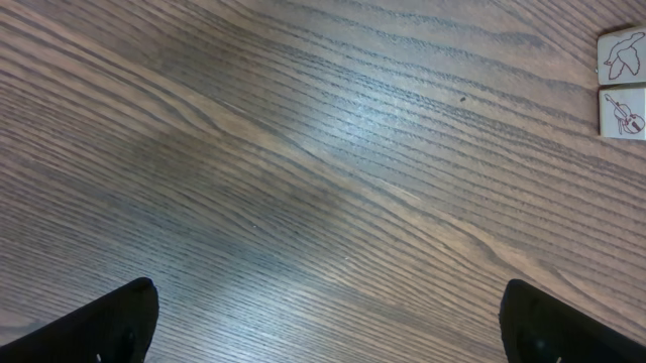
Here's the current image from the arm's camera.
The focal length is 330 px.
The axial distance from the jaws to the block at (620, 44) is 5.2 inches.
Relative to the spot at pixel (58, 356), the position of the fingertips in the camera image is higher.
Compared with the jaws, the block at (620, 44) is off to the right.
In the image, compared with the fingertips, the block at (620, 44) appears higher.
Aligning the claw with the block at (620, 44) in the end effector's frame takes 6.7 inches right and 2.4 inches up.
